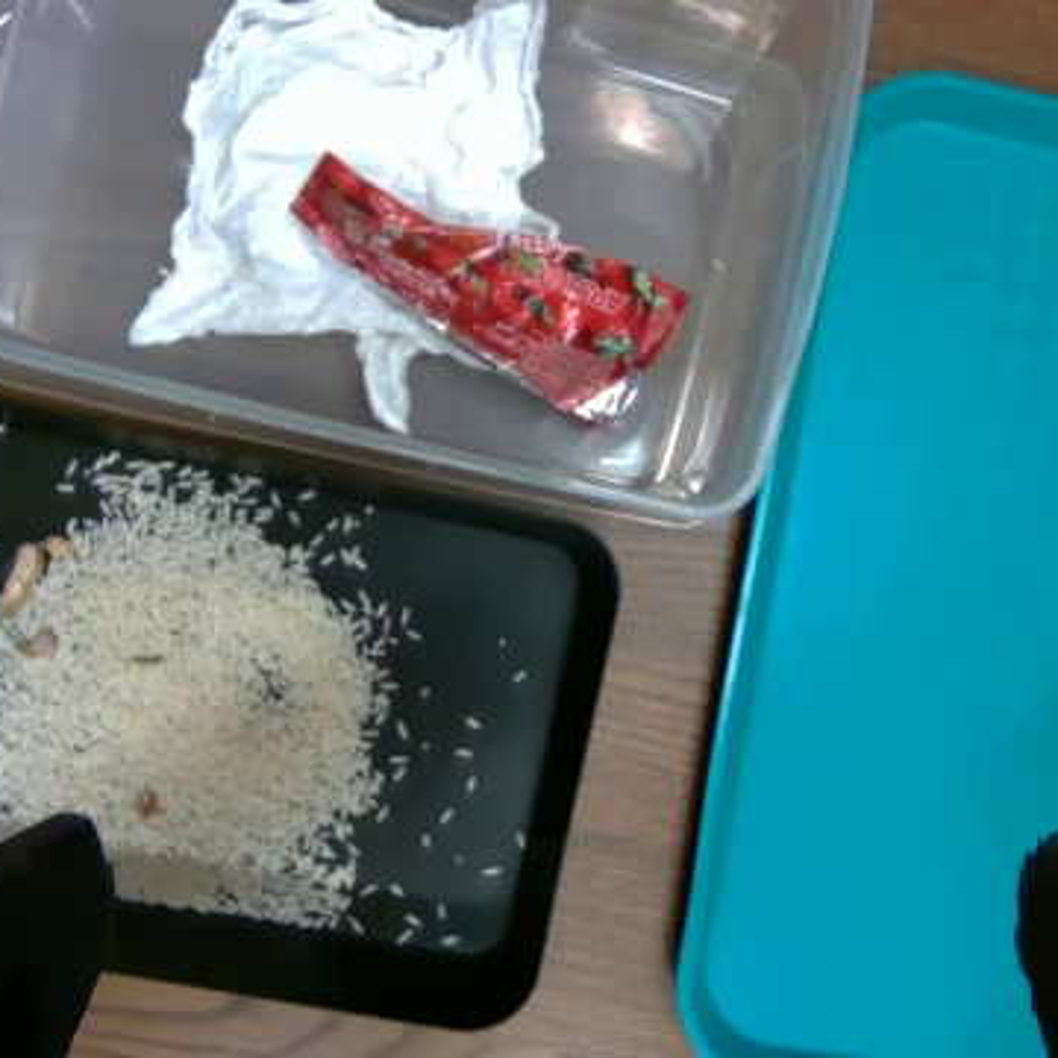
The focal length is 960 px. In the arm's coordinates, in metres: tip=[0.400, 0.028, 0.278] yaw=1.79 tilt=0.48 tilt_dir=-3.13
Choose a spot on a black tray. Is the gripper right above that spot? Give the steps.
Black tray: pixel (504, 577)
Where the gripper would land: (491, 627)
Offset right in the image: about 0.005 m
Offset up in the image: about 0.019 m
Image right, in the arm's axes = (cos(yaw), sin(yaw)) = (cos(1.79), sin(1.79)) = (-0.217, 0.976)
Image up, in the arm's axes = (-sin(yaw), cos(yaw)) = (-0.976, -0.217)
Move = offset right * image right + offset up * image up = 0.005 * (-0.217, 0.976) + 0.019 * (-0.976, -0.217) = (-0.020, 0.001) m
Goal = tip + move = (0.400, 0.028) + (-0.020, 0.001) = (0.380, 0.029) m
Length of the move = sqrt((-0.020)^2 + 0.001^2) = 0.02002 m
Lined up (within 0.02 m)? 0.02002 >= 0.02, so no
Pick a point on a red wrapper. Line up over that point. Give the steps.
Red wrapper: pixel (562, 312)
Where the gripper would land: (491, 627)
Offset right in the image: about 0.022 m
Offset up in the image: about 0.114 m
Image right, in the arm's axes = (cos(yaw), sin(yaw)) = (cos(1.79), sin(1.79)) = (-0.217, 0.976)
Image up, in the arm's axes = (-sin(yaw), cos(yaw)) = (-0.976, -0.217)
Move = offset right * image right + offset up * image up = 0.022 * (-0.217, 0.976) + 0.114 * (-0.976, -0.217) = (-0.116, -0.003) m
Goal = tip + move = (0.400, 0.028) + (-0.116, -0.003) = (0.284, 0.025) m
Length of the move = sqrt((-0.116)^2 + (-0.003)^2) = 0.116 m
Lined up already (within 0.02 m)? 0.116 >= 0.02, so no
